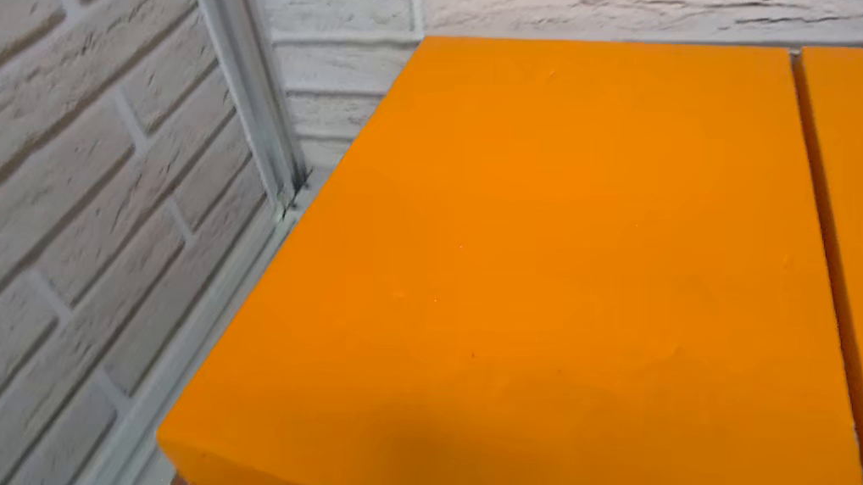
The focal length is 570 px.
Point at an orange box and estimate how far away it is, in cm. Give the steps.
Position in the image: (520, 377)
Opposite edges: (163, 448), (837, 333)
Size in pixels = sqrt((837 - 163)^2 + (448 - 333)^2) = 684 px
Actual size: about 26.9 cm
Depth = focal length * actual size / size in pixels = 570 * 26.9 / 684 = 22.4 cm
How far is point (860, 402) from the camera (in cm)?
19.8
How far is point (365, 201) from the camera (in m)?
0.312
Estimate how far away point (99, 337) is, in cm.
39.0
